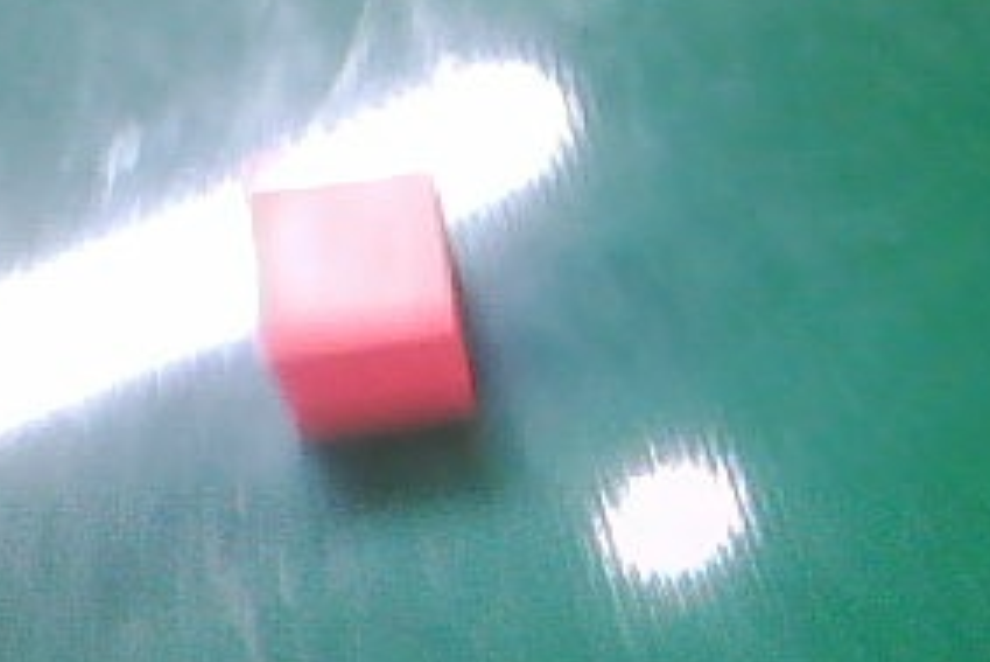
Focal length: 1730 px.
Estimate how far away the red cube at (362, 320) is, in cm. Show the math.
True span ≈ 5.1 cm
Edge pixels: (340, 183), (381, 435)
Apparent span = sqrt((381 - 340)^2 + (435 - 183)^2) = 255 px
Distance = focal length * true span / apparent span = 1730 * 5.1 / 255 = 34.6 cm
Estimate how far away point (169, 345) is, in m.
0.35
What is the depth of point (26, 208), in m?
0.36
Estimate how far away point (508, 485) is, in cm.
34.0
